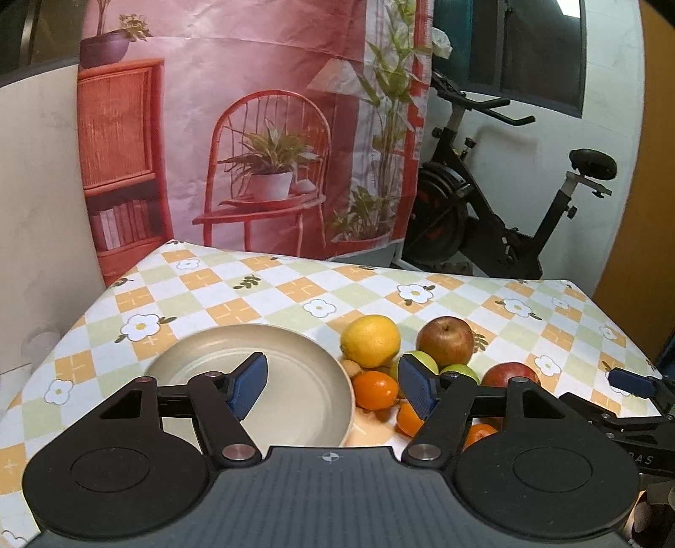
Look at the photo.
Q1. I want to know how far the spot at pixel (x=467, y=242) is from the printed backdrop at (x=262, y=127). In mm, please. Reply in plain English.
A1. The straight-line distance between the spot at pixel (x=467, y=242) and the printed backdrop at (x=262, y=127) is 1018 millimetres.

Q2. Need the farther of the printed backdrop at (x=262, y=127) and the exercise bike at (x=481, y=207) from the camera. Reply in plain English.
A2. Measured from the camera, the farther of the printed backdrop at (x=262, y=127) and the exercise bike at (x=481, y=207) is the exercise bike.

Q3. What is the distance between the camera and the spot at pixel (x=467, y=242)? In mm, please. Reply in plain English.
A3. From the viewpoint of this photo, the spot at pixel (x=467, y=242) is 1343 millimetres away.

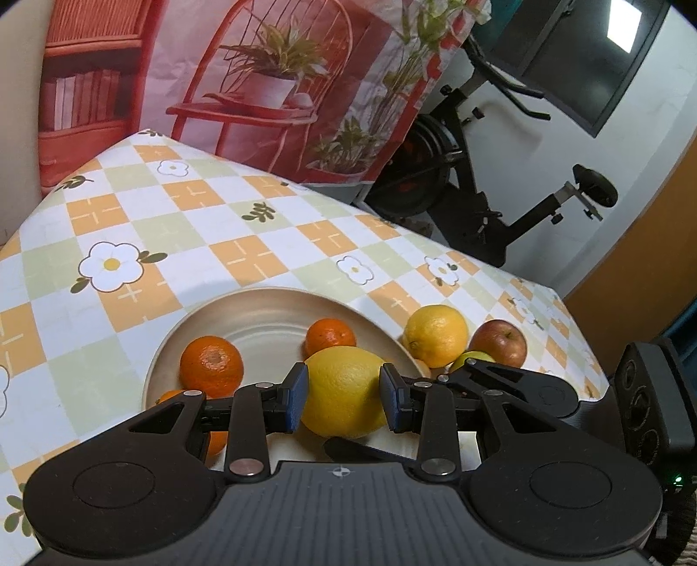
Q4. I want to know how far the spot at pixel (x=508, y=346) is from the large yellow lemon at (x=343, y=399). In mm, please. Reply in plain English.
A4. The straight-line distance between the spot at pixel (x=508, y=346) and the large yellow lemon at (x=343, y=399) is 199 millimetres.

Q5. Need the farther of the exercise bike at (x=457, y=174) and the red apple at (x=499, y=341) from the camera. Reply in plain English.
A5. Measured from the camera, the farther of the exercise bike at (x=457, y=174) and the red apple at (x=499, y=341) is the exercise bike.

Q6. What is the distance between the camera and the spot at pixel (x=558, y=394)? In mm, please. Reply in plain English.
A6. From the viewpoint of this photo, the spot at pixel (x=558, y=394) is 170 millimetres away.

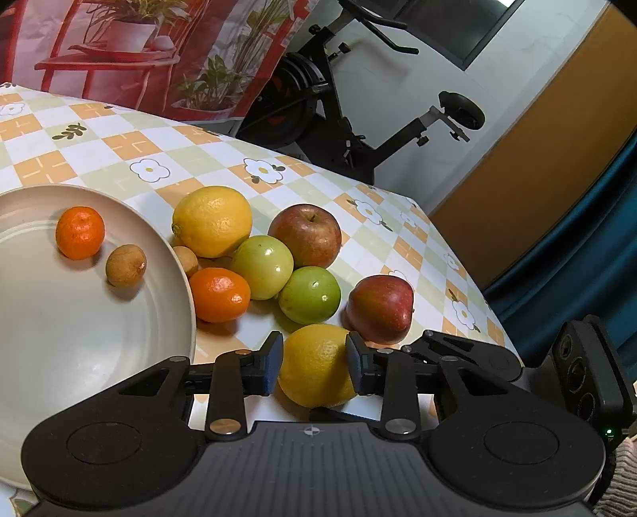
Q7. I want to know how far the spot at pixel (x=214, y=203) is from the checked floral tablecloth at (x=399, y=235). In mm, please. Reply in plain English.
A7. The straight-line distance between the spot at pixel (x=214, y=203) and the checked floral tablecloth at (x=399, y=235) is 339 millimetres.

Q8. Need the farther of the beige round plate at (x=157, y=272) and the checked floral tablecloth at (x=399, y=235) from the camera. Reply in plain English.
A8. Measured from the camera, the farther of the beige round plate at (x=157, y=272) and the checked floral tablecloth at (x=399, y=235) is the checked floral tablecloth.

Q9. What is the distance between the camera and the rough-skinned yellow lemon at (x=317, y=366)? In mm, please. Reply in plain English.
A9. From the viewpoint of this photo, the rough-skinned yellow lemon at (x=317, y=366) is 162 millimetres away.

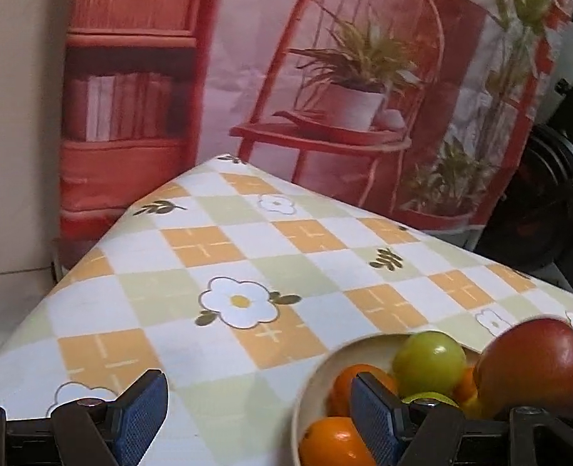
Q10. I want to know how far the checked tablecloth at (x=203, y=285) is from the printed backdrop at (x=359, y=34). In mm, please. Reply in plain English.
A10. The straight-line distance between the checked tablecloth at (x=203, y=285) and the printed backdrop at (x=359, y=34) is 633 millimetres.

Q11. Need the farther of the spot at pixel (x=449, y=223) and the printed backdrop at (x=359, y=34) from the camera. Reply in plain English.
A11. Measured from the camera, the farther of the spot at pixel (x=449, y=223) and the printed backdrop at (x=359, y=34) is the spot at pixel (x=449, y=223).

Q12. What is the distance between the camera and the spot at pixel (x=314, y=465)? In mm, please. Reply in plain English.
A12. From the viewpoint of this photo, the spot at pixel (x=314, y=465) is 196 millimetres away.

